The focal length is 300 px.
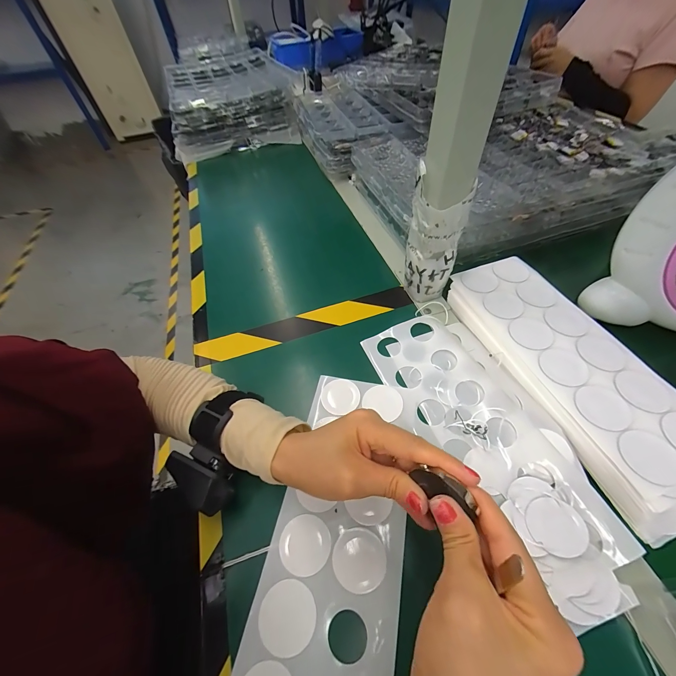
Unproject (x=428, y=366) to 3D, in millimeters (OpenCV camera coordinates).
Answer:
(105, 33, 343)

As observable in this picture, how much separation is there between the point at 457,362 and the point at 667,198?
0.811 ft

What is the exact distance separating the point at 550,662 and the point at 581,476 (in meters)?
0.179

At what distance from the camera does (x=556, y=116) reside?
1.863ft

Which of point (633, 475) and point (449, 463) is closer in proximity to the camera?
point (449, 463)

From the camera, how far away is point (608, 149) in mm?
478

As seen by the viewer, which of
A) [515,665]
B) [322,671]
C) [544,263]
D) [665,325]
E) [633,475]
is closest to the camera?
[515,665]

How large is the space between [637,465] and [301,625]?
0.292m

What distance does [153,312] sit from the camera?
148.3 cm

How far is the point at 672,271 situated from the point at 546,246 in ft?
0.713

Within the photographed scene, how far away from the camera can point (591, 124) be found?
20.98 inches

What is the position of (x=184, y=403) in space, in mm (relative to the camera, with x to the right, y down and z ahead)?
(-140, 59, 269)

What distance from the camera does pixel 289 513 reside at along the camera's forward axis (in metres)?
0.266

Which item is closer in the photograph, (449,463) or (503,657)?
(503,657)

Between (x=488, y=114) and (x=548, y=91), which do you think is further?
(x=548, y=91)

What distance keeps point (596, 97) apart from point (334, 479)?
1326 mm

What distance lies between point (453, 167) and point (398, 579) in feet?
1.160

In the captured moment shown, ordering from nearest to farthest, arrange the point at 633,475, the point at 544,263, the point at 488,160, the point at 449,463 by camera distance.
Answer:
the point at 449,463
the point at 633,475
the point at 488,160
the point at 544,263

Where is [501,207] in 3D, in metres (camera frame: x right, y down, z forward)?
(0.230, -0.184, 0.417)

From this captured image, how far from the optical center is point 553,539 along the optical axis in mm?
233

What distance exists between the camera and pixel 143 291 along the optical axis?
1576 millimetres

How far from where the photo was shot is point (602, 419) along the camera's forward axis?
0.264 m

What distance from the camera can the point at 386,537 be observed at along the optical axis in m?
0.253
